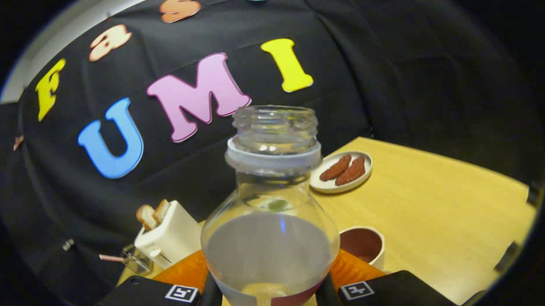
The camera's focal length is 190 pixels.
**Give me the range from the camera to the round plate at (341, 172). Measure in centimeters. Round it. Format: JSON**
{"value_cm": 55}

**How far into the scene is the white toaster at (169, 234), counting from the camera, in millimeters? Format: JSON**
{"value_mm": 355}

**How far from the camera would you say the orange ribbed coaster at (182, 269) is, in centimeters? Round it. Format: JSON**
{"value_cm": 8}

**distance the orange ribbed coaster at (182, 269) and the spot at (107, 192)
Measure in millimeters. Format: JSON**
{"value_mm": 832}

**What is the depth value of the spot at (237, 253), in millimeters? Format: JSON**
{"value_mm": 69}

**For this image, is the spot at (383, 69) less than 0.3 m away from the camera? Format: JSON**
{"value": false}

